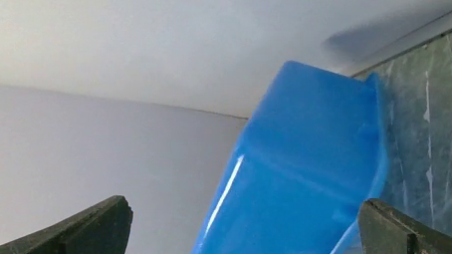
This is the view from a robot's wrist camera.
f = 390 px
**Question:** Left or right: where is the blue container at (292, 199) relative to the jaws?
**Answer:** right

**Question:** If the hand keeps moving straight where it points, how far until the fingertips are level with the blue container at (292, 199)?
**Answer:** 115 mm

